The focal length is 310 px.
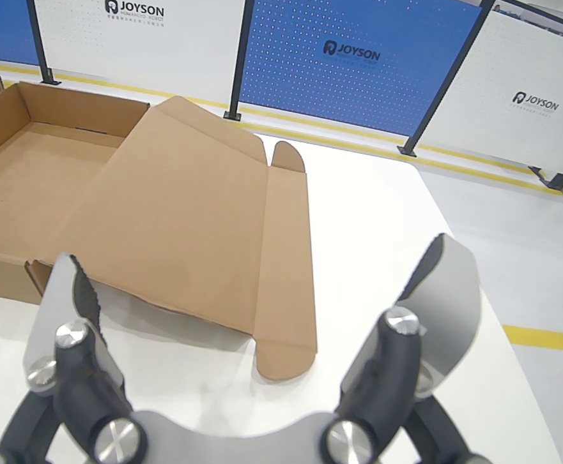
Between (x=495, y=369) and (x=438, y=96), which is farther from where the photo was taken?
(x=438, y=96)

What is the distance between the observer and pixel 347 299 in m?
0.36

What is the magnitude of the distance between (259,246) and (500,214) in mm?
2442

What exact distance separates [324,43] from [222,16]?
28.29 inches

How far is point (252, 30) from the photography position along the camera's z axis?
6.836 feet

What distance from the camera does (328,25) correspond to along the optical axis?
2.07 meters

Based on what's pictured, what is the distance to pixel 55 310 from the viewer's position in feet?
0.27

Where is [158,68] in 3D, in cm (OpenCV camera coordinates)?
(-92.9, -125.7, 223.3)

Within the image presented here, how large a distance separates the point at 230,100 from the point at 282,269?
2.38m

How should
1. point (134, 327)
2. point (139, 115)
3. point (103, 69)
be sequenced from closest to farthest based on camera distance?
point (134, 327) → point (139, 115) → point (103, 69)

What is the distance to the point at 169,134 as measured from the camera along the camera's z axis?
41.3 centimetres

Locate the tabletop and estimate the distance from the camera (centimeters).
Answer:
[355,222], 46.7 centimeters

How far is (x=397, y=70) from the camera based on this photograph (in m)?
2.28

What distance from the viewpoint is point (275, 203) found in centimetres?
44.1

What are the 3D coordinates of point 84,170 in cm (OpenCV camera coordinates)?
(-27.6, -8.7, 39.5)

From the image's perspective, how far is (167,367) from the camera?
0.25m

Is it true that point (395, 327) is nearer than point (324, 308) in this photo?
Yes

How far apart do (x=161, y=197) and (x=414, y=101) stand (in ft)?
8.47
